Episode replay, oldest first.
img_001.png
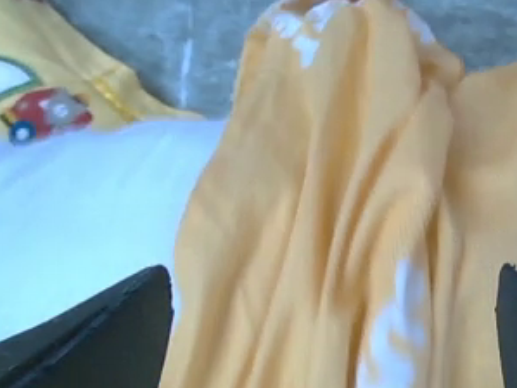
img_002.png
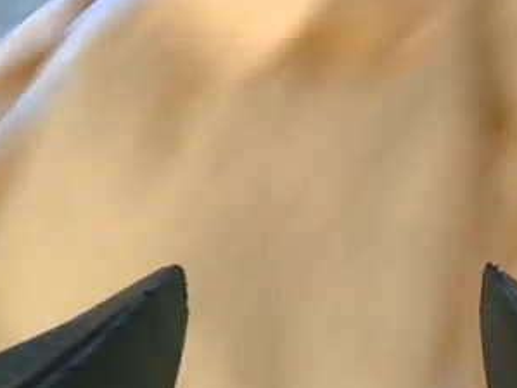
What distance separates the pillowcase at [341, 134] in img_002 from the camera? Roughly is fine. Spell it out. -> Twenty-five centimetres
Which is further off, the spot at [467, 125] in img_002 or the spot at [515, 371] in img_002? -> The spot at [467, 125] in img_002
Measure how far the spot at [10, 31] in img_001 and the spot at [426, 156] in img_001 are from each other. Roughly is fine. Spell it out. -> Thirty-six centimetres
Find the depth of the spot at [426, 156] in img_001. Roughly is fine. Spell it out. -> Twenty-seven centimetres
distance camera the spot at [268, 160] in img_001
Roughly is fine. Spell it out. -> Twenty-nine centimetres
